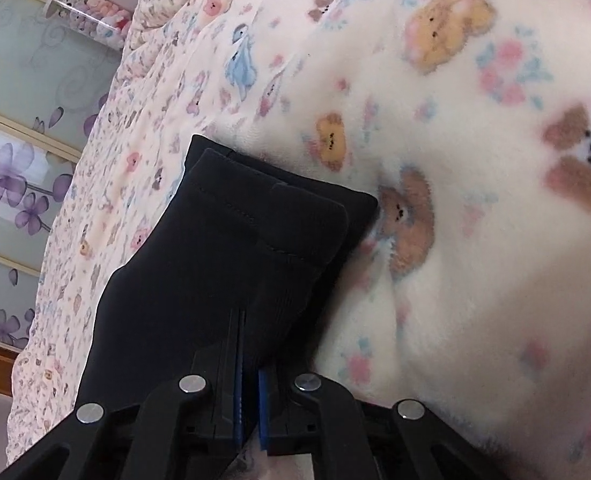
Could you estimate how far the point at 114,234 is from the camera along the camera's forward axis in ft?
1.182

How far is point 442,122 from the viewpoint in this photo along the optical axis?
73mm

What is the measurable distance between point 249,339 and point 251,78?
146 mm

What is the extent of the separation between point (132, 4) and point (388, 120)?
6.351 ft

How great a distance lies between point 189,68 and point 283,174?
226 millimetres

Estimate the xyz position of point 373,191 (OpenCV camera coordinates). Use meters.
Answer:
(0.027, -0.016, 0.111)

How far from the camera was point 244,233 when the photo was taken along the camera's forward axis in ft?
0.449

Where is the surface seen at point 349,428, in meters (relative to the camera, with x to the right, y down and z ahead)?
(0.013, 0.040, 0.063)

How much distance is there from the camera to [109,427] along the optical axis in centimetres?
5.9

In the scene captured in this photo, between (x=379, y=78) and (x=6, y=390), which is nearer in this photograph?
(x=379, y=78)

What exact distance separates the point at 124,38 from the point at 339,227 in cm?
194.8

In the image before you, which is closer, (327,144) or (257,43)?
(327,144)

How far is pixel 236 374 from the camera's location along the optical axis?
0.281 ft

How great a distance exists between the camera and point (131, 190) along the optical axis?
351 millimetres

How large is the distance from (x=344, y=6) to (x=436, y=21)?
2.34 inches

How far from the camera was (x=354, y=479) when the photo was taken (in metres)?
0.049

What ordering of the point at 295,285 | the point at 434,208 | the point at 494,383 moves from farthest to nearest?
the point at 295,285 > the point at 434,208 > the point at 494,383

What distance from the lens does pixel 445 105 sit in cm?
7.2

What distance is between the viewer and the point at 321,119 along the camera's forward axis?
0.129 metres

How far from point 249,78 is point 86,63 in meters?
2.119

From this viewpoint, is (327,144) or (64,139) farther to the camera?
(64,139)

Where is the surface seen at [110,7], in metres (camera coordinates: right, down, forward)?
(-0.986, -1.320, 1.291)

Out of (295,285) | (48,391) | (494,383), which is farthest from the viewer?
(48,391)
